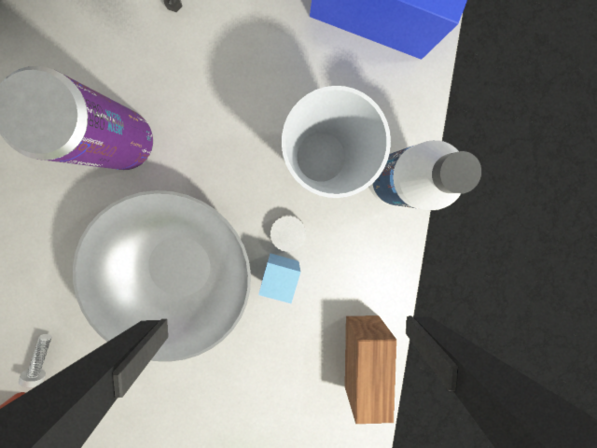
1. Depth estimate for the nut at (173, 7), please. Round it.
about 0.32 m
2. depth of the can at (70, 121)
Round it.
about 0.22 m
3. Estimate how far from the lens the bottle at (426, 175) is. Round it.
about 0.24 m
4. camera to the block at (280, 278) distance pls
Round it.
about 0.32 m
5. What is the distance between the camera and the bowl at (162, 272)? Round it.
about 0.36 m
